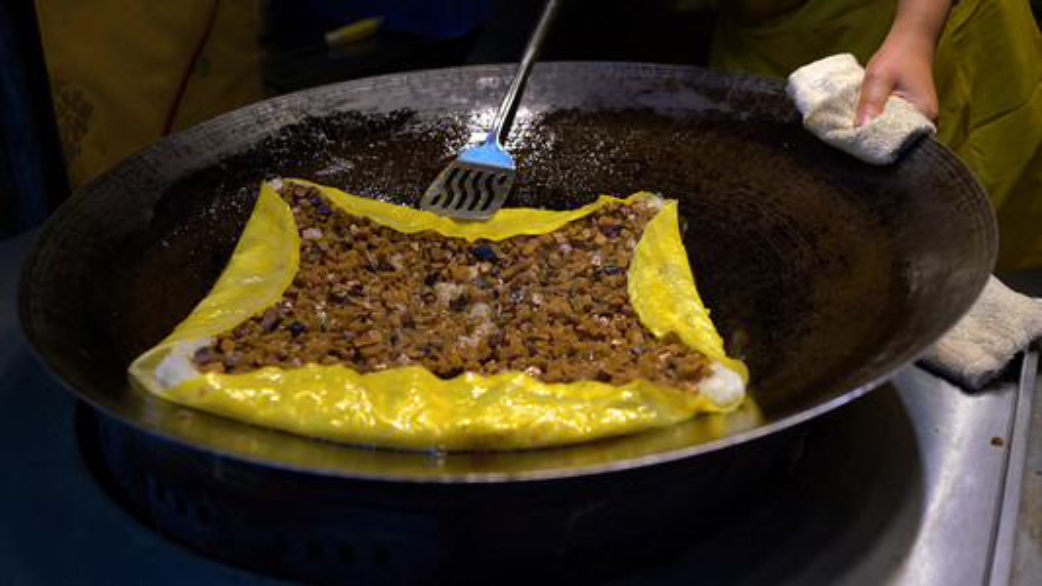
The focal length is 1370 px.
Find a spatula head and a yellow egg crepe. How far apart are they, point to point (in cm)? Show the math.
Spatula head: at (470, 190), depth ≈ 109.9 cm
Yellow egg crepe: at (417, 385), depth ≈ 88.5 cm
Gap across the image ≈ 14.4 cm
Depth gap = 109.9 - 88.5 = 21.4 cm
Straight-line distance = sqrt(gap across the image^2 + depth gap^2) = sqrt(14.4^2 + 21.4^2) = 25.8 cm
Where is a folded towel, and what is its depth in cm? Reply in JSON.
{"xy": [841, 108], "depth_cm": 104.3}
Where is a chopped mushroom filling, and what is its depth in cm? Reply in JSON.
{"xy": [460, 305], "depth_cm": 101.7}
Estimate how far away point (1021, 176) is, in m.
1.339
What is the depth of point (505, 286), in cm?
103.3
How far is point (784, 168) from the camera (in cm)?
108.0
